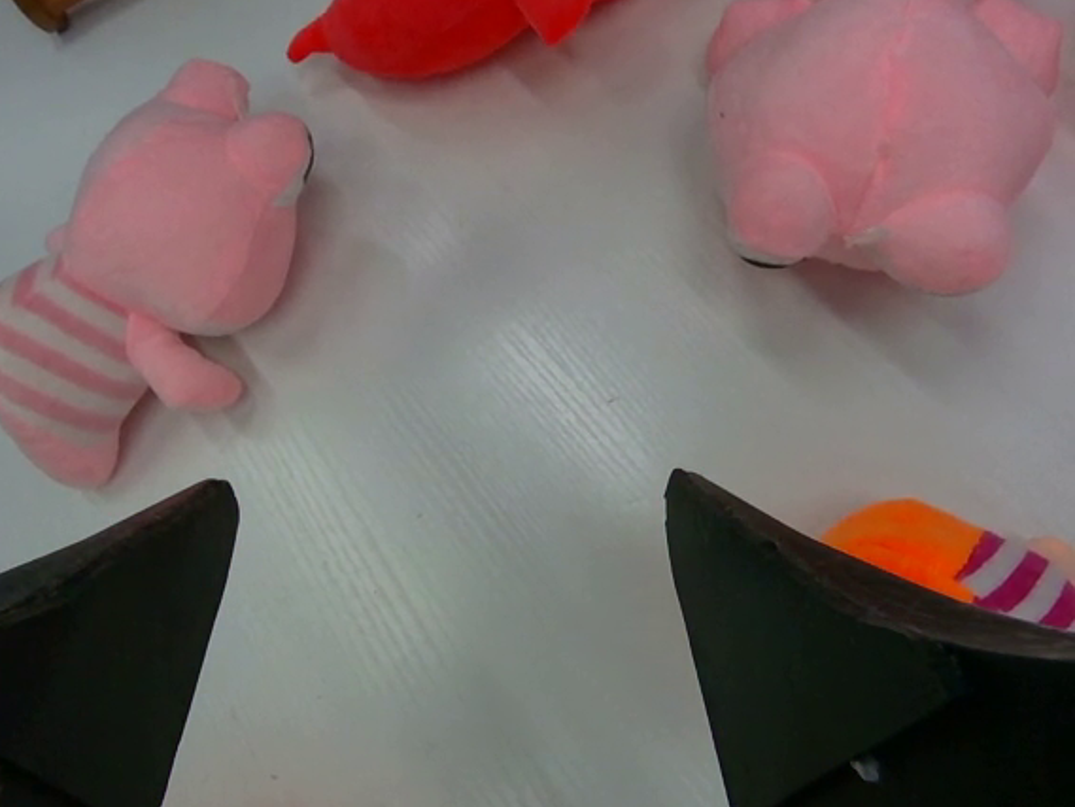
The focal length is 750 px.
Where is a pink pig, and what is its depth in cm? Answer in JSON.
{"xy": [174, 244], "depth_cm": 30.1}
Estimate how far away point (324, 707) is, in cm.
31.0
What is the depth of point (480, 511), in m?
0.315
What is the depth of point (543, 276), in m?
0.335
